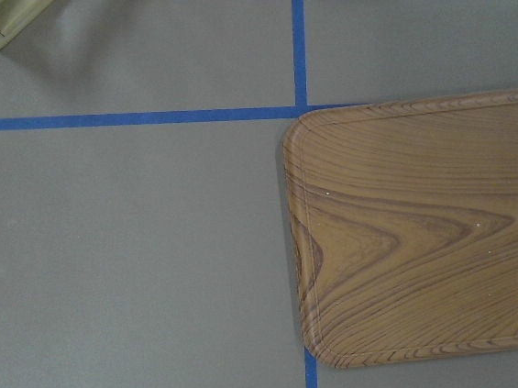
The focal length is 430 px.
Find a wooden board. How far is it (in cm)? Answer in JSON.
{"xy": [414, 196], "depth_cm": 35.2}
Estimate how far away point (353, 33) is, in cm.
36.0
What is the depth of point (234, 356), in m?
0.367
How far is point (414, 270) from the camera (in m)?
0.353
